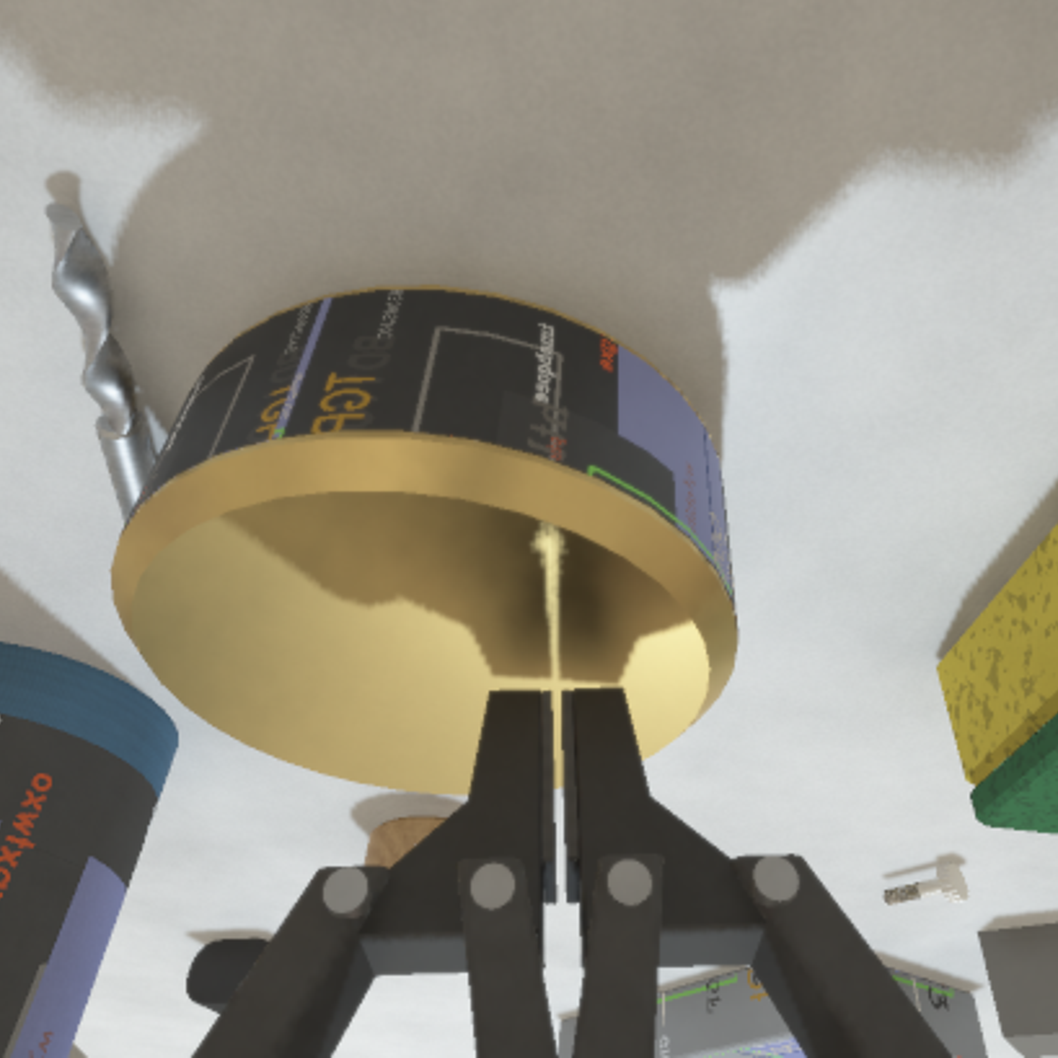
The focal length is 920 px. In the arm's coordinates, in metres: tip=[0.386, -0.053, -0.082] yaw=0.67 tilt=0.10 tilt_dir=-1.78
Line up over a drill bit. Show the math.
Drill bit: pixel (104, 355)
Where the gripper would land: (559, 674)
Gap right in the image ≈ -0.064 m
Gap up in the image ≈ 0.027 m
Image right, in the arm's axes = (cos(yaw), sin(yaw)) = (cos(0.67), sin(0.67)) = (0.784, 0.621)
Image up, in the arm's axes = (-sin(yaw), cos(yaw)) = (-0.621, 0.784)
Move = gap right × image right + gap up × image up = -0.064 × (0.784, 0.621) + 0.027 × (-0.621, 0.784) = (-0.067, -0.019) m
Target = tip + move = (0.386, -0.053) + (-0.067, -0.019) = (0.319, -0.072) m
Length of the move = √((-0.067)² + (-0.019)²) = 0.070 m
Already lined up (within 0.02 m)? 0.070 ≥ 0.02, so no
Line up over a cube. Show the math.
Cube: pixel (1048, 992)
Where the gripper would land: (559, 674)
Gap right in the image ≈ 0.143 m
Gap up in the image ≈ -0.201 m
Image right, in the arm's axes = (cos(yaw), sin(yaw)) = (cos(0.67), sin(0.67)) = (0.784, 0.621)
Image up, in the arm's axes = (-sin(yaw), cos(yaw)) = (-0.621, 0.784)
Move = gap right × image right + gap up × image up = 0.143 × (0.784, 0.621) + (-0.201) × (-0.621, 0.784) = (0.237, -0.069) m
Target = tip + move = (0.386, -0.053) + (0.237, -0.069) = (0.623, -0.122) m
Length of the move = √(0.237² + (-0.069)²) = 0.247 m
Already lined up (within 0.02 m)? 0.247 ≥ 0.02, so no
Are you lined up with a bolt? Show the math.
Bolt: pixel (942, 880)
Where the gripper would land: (559, 674)
Gap right in the image ≈ 0.101 m
Gap up in the image ≈ -0.151 m
Image right, in the arm's axes = (cos(yaw), sin(yaw)) = (cos(0.67), sin(0.67)) = (0.784, 0.621)
Image up, in the arm's axes = (-sin(yaw), cos(yaw)) = (-0.621, 0.784)
Move = gap right × image right + gap up × image up = 0.101 × (0.784, 0.621) + (-0.151) × (-0.621, 0.784) = (0.173, -0.056) m
Target = tip + move = (0.386, -0.053) + (0.173, -0.056) = (0.559, -0.109) m
Length of the move = √(0.173² + (-0.056)²) = 0.182 m
Lined up (within 0.02 m)? 0.182 ≥ 0.02, so no
